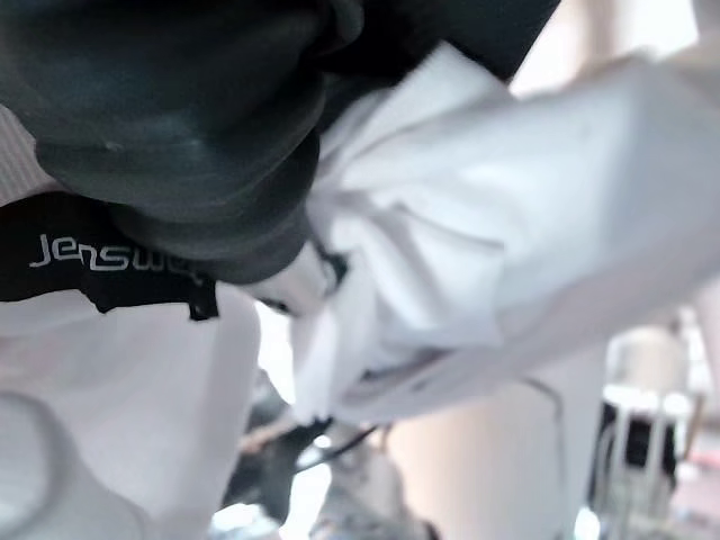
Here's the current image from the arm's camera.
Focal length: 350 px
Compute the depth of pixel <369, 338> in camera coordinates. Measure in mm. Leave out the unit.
156
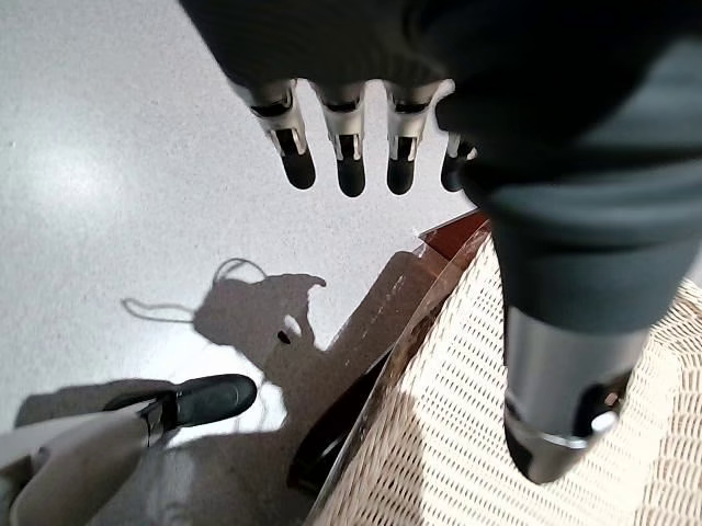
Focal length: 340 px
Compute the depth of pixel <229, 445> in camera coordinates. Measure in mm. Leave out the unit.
510
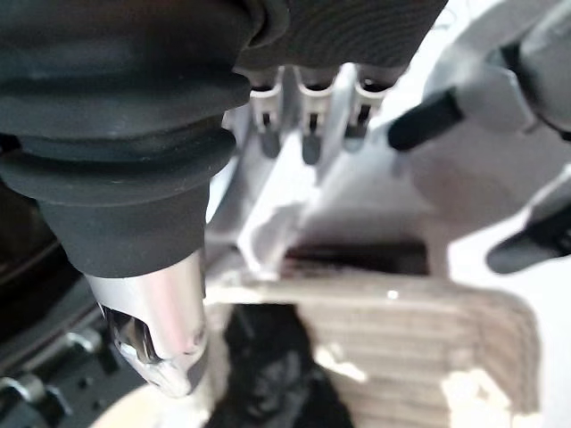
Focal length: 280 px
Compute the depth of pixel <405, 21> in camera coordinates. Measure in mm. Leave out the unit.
79
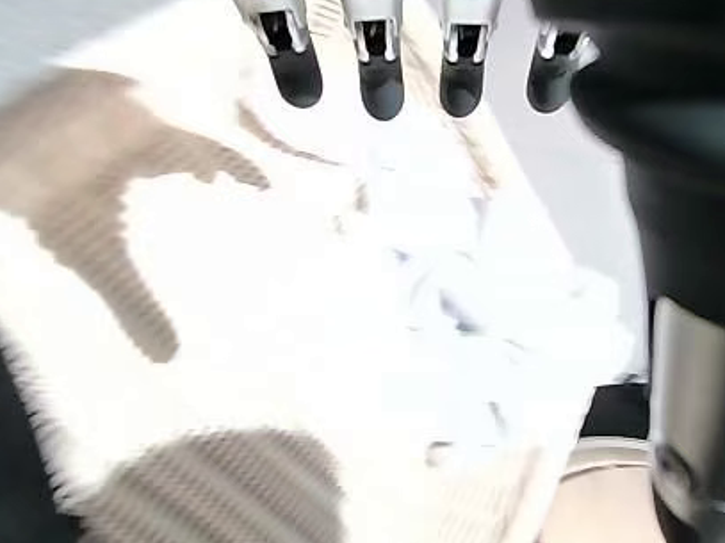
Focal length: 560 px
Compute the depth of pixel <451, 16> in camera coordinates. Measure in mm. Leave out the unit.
152
